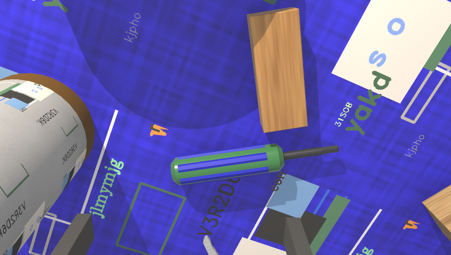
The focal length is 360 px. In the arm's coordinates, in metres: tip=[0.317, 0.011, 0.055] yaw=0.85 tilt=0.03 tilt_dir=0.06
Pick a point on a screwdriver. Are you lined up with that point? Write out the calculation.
Screwdriver: pixel (236, 162)
Spot straight below the gripper: (198, 136)
Offset right in the image ~ 0.023 m
Offset up in the image ~ -0.009 m
Image right, in the arm's axes = (cos(yaw), sin(yaw)) = (cos(0.85), sin(0.85)) = (0.660, 0.751)
Image up, in the arm's axes = (-sin(yaw), cos(yaw)) = (-0.751, 0.660)
Move = offset right * image right + offset up * image up = 0.023 * (0.660, 0.751) + (-0.009) * (-0.751, 0.660) = (0.022, 0.011) m
Goal = tip + move = (0.317, 0.011) + (0.022, 0.011) = (0.339, 0.022) m
Length of the move = sqrt(0.022**2 + 0.011**2) = 0.025 m
Lined up (within 0.02 m)? 0.025 >= 0.02, so no
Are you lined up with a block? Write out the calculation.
Block: pixel (278, 68)
Spot straight below the gripper: (198, 136)
Offset right in the image ~ 0.043 m
Offset up in the image ~ 0.047 m
Image right, in the arm's axes = (cos(yaw), sin(yaw)) = (cos(0.85), sin(0.85)) = (0.660, 0.751)
Image up, in the arm's axes = (-sin(yaw), cos(yaw)) = (-0.751, 0.660)
Move = offset right * image right + offset up * image up = 0.043 * (0.660, 0.751) + 0.047 * (-0.751, 0.660) = (-0.007, 0.063) m
Goal = tip + move = (0.317, 0.011) + (-0.007, 0.063) = (0.310, 0.074) m
Length of the move = sqrt((-0.007)**2 + 0.063**2) = 0.063 m
Lined up (within 0.02 m)? 0.063 >= 0.02, so no
